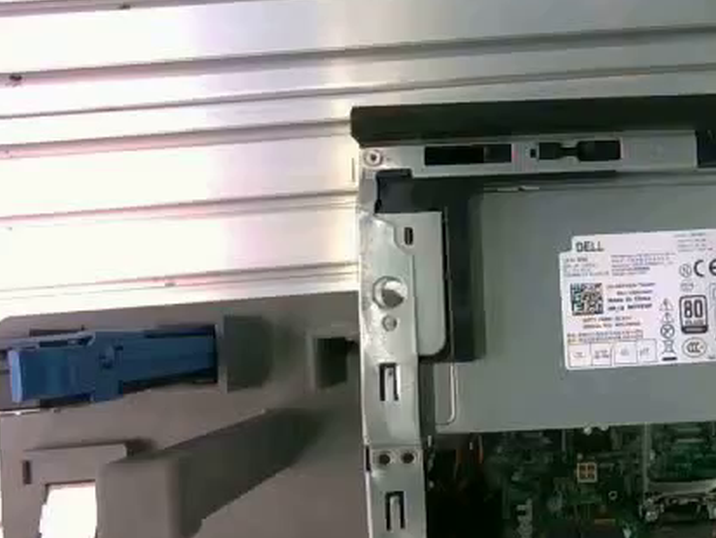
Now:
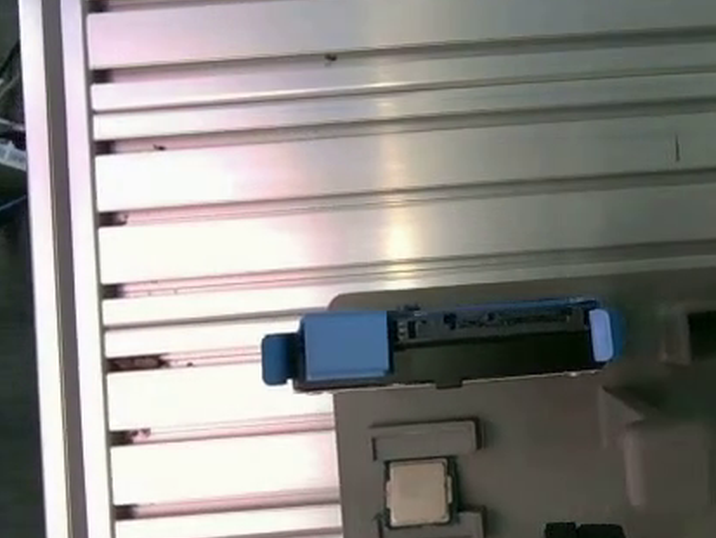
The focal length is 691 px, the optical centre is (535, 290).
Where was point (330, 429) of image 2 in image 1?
[0, 451]
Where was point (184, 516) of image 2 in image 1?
out of view
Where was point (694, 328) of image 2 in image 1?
[328, 354]
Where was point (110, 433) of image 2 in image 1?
out of view
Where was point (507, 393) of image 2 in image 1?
[169, 415]
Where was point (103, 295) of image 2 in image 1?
out of view
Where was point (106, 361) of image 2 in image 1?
out of view
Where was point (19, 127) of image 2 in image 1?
out of view
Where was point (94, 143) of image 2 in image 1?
out of view
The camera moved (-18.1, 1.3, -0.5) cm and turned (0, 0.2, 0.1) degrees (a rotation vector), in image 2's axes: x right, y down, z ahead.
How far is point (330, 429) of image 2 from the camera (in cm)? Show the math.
Match in image 1: (0, 451)
Lens distortion: too large to triangulate
Depth by eye ≈ 37.4 cm
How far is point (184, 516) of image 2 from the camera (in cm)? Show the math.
Match in image 1: out of view, so can't triangulate
Depth by eye ≈ 37.1 cm
